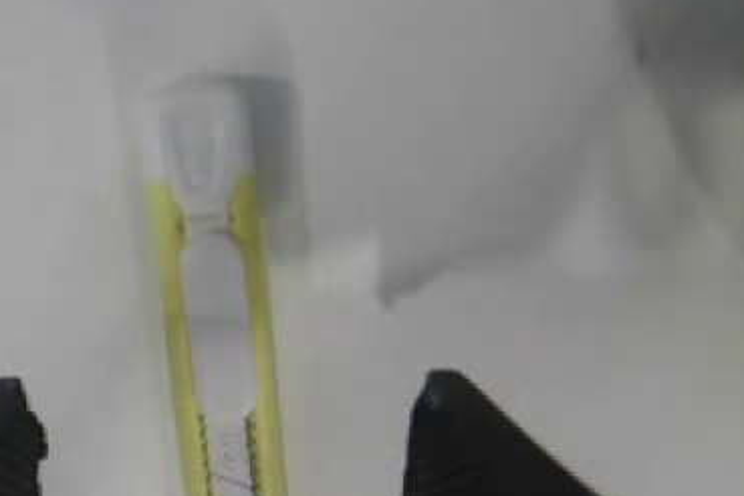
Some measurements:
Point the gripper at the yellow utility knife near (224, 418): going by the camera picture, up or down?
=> down
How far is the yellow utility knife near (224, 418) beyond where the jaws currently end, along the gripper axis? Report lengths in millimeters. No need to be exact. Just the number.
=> 15
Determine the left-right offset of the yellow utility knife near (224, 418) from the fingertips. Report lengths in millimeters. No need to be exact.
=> 1 right
